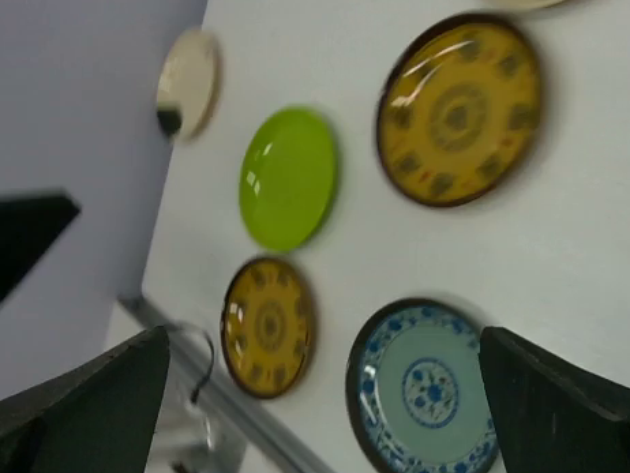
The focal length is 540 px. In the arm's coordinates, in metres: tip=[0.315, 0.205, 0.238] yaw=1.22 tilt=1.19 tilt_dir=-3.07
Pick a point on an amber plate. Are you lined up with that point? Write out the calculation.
Amber plate: at (269, 311)
Going straight down, the gripper lands at: (624, 341)
Offset right in the image ≈ -0.339 m
Offset up in the image ≈ 0.038 m
Image right, in the arm's axes = (cos(yaw), sin(yaw)) = (cos(1.22), sin(1.22)) = (0.344, 0.939)
Image up, in the arm's axes = (-sin(yaw), cos(yaw)) = (-0.939, 0.344)
Move = offset right × image right + offset up × image up = -0.339 × (0.344, 0.939) + 0.038 × (-0.939, 0.344) = (-0.152, -0.305) m
Goal = tip + move = (0.315, 0.205) + (-0.152, -0.305) = (0.163, -0.100) m
Distance to move = √((-0.152)² + (-0.305)²) = 0.341 m
Lined up (within 0.02 m)? 0.341 ≥ 0.02, so no
